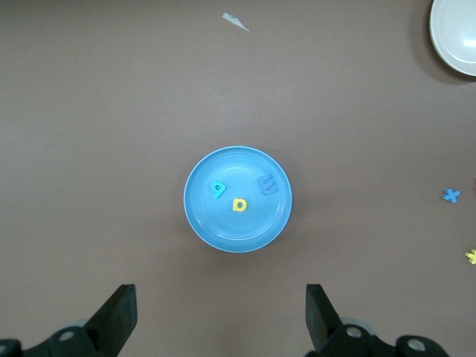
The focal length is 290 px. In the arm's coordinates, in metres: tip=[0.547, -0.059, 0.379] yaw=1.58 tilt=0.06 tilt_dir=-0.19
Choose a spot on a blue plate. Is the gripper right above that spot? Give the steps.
Blue plate: at (236, 193)
Where the gripper would land: (237, 186)
Offset right in the image ≈ -0.001 m
Offset up in the image ≈ -0.014 m
Image right, in the arm's axes = (cos(yaw), sin(yaw)) = (cos(1.58), sin(1.58)) = (-0.009, 1.000)
Image up, in the arm's axes = (-sin(yaw), cos(yaw)) = (-1.000, -0.009)
Move = offset right × image right + offset up × image up = -0.001 × (-0.009, 1.000) + (-0.014) × (-1.000, -0.009) = (0.014, -0.001) m
New position = tip + move = (0.547, -0.059) + (0.014, -0.001) = (0.561, -0.060) m
Distance to move = √(0.014² + (-0.001)²) = 0.014 m
Lined up (within 0.02 m)? 0.014 < 0.02, so yes
